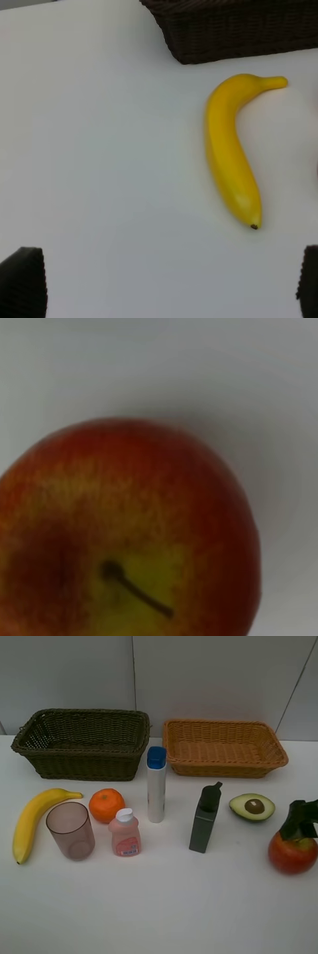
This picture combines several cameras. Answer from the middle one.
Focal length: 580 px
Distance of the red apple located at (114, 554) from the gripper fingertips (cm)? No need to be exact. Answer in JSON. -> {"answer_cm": 2}
